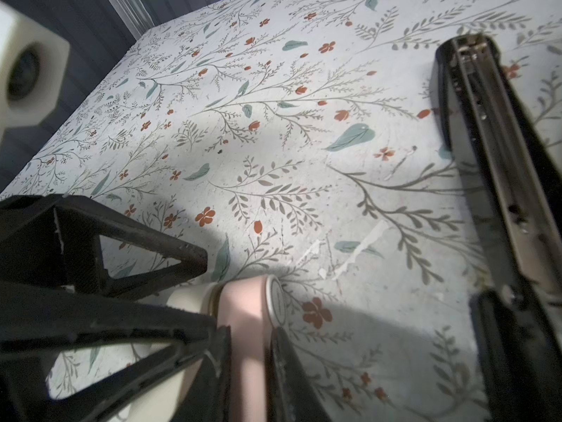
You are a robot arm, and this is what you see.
- Work out how far point <56, 405> is from the camera's viewpoint. Report lengths in millimetres. Answer in a sentence.
- The distance between the lens and point <56, 405> is 77 millimeters.
- When you look at this photo, can you tell me which of the two, point <234, 219> or point <323, 84>, is positioned farther away from the camera that took it? Answer in a sentence.
- In terms of distance to the camera, between point <234, 219> and point <323, 84> the larger belongs to point <323, 84>.
- Find the depth of point <514, 362>. Report lengths in millimetres. Answer in a sentence.
- Relative to the camera, point <514, 362> sits at a depth of 91 millimeters.
- Point <514, 253> is how far from the camera? Report lengths in millimetres. Answer in a sentence.
- Measured from the camera, point <514, 253> is 93 millimeters away.
- What's the camera depth reading for point <532, 125>? Report lengths in millimetres. Answer in a sentence.
- From where the picture was taken, point <532, 125> is about 114 millimeters away.
- what depth is point <378, 117> at
Report lengths in millimetres. Answer in a sentence.
- The distance between the lens and point <378, 117> is 177 millimeters.
